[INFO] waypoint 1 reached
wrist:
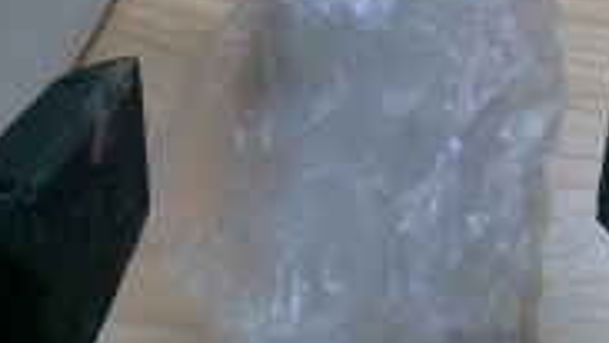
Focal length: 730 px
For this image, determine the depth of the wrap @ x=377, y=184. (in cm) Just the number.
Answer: 14.0
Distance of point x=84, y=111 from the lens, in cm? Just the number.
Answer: 8.5
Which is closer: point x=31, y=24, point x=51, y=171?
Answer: point x=51, y=171
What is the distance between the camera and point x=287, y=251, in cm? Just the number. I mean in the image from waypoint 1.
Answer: 13.6
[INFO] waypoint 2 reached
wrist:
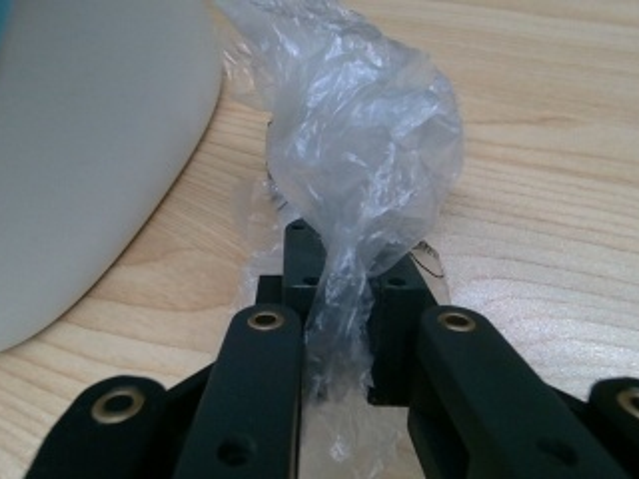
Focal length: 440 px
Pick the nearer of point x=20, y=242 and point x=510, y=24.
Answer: point x=20, y=242
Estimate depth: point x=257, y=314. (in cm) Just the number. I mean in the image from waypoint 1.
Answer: 13.0
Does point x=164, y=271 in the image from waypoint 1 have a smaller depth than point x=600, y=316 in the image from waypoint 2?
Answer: no
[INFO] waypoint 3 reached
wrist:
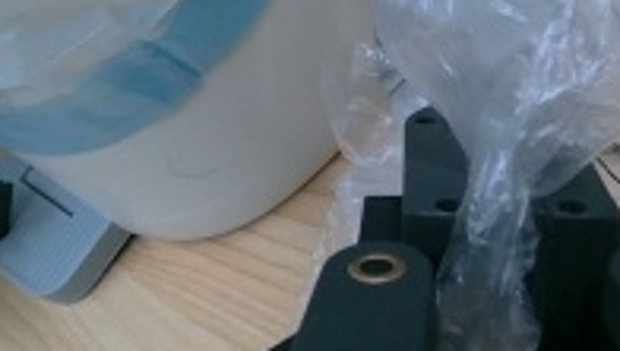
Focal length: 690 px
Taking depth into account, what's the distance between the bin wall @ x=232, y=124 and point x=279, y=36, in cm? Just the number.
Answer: 2.8
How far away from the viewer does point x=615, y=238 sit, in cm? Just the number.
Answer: 7.7
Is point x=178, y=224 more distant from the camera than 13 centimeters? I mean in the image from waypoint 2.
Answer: yes
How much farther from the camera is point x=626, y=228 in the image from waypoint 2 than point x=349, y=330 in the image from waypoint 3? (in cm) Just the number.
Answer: 7.1
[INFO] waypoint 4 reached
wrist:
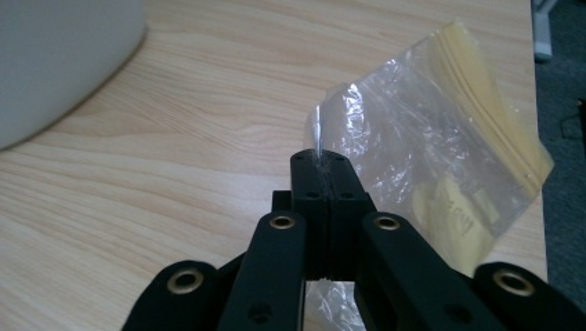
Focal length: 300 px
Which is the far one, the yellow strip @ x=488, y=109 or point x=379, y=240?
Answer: yellow strip @ x=488, y=109
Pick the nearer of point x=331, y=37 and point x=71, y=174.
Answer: point x=71, y=174
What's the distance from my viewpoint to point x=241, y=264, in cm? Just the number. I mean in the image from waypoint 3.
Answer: 23.1
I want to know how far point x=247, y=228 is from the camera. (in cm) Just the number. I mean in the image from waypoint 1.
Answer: 14.6
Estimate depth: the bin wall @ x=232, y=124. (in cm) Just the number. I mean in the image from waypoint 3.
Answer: 19.6
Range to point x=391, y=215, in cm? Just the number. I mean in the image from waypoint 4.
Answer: 7.9
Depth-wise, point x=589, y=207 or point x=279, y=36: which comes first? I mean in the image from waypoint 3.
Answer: point x=589, y=207
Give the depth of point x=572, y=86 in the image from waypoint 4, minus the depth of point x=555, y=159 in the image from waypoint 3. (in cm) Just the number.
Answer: 104.0
